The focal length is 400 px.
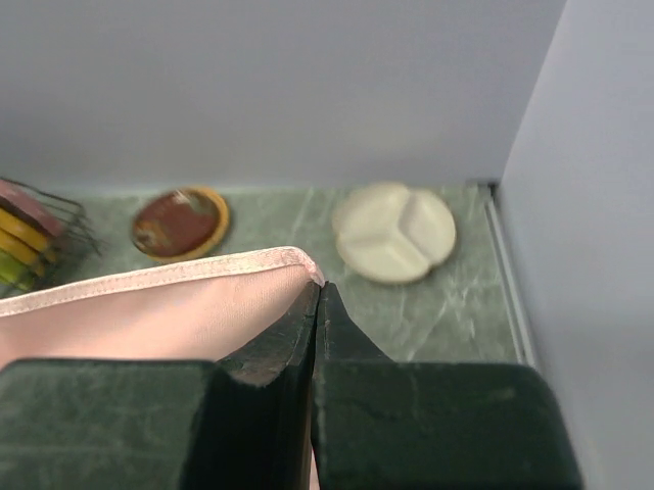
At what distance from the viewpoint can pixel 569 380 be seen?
0.531 meters

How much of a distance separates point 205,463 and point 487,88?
0.695 m

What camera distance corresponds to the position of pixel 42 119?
2.253 feet

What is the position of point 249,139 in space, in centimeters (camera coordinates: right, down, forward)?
(-15.3, -18.6, 72.2)

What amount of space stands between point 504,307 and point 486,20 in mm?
407

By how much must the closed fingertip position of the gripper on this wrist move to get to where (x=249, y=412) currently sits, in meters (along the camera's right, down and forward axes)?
(-0.005, 0.001, -0.103)

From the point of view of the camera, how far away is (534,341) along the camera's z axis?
58.1cm

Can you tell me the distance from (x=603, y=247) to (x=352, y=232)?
35.2 cm

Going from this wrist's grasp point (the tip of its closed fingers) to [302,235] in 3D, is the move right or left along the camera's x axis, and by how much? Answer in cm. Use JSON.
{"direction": "left", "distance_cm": 5.0}

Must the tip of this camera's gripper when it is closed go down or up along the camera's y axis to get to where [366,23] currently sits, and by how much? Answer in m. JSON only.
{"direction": "up", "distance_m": 0.317}

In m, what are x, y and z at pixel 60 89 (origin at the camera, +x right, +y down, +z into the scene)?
(-0.437, -0.245, 0.633)

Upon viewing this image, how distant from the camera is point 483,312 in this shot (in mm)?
602

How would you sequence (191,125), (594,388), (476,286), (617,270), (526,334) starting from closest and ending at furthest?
(617,270) → (594,388) → (526,334) → (476,286) → (191,125)

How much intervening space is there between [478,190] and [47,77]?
73.1 centimetres

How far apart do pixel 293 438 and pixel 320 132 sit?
0.682 m

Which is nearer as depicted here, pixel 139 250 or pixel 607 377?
pixel 607 377

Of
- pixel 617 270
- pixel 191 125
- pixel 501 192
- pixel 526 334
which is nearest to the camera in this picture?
pixel 617 270

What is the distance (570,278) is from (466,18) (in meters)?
0.374

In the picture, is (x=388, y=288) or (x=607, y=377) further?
(x=388, y=288)

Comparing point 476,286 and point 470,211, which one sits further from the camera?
point 470,211

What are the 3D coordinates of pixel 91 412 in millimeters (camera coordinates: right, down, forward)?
(-19, 13, 31)

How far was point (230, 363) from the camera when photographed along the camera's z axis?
0.076 metres

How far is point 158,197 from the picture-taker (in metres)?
0.744

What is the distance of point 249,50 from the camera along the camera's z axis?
577 millimetres

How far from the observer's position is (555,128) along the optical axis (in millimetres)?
553

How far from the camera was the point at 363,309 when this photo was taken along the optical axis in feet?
2.037

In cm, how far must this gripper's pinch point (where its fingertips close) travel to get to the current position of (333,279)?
50.6
